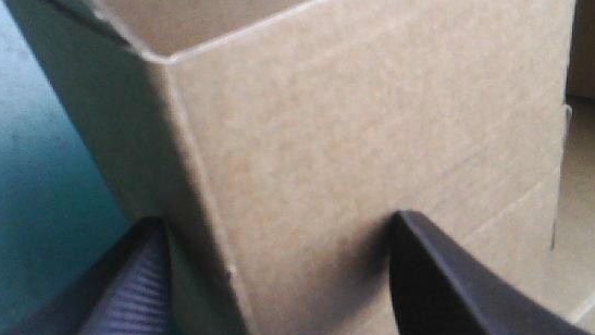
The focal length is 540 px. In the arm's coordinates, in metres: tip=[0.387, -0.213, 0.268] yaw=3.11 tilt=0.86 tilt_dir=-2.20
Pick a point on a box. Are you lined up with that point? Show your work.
Box: at (346, 74)
Where the gripper would land if lowered straight down: (283, 253)
Gap right in the picture ≈ -0.010 m, ignoring height (the point only appears right of the landing spot because of the viewpoint)
Gap up in the picture ≈ 0.028 m
Picture right, in the arm's axes = (cos(yaw), sin(yaw)) = (cos(3.11), sin(3.11)) = (-1.000, 0.032)
Picture up, in the arm's axes = (-sin(yaw), cos(yaw)) = (-0.032, -1.000)
Move = gap right * picture right + gap up * picture up = -0.010 * (-1.000, 0.032) + 0.028 * (-0.032, -1.000) = (0.009, -0.028) m
Target = tip + move = (0.387, -0.213) + (0.009, -0.028) = (0.396, -0.241) m
Distance to move = sqrt(0.009^2 + (-0.028)^2) = 0.029 m
Lined up (within 0.02 m)? 0.029 >= 0.02, so no
